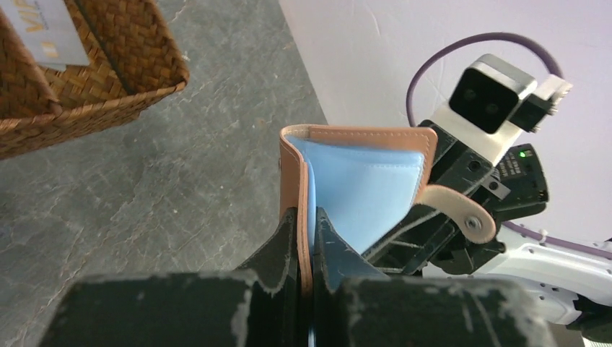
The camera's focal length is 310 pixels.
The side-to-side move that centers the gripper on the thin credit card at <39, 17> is 0.20 m to the left.
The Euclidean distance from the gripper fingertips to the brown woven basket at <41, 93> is 0.16 m.
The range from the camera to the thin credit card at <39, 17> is 0.24 m.
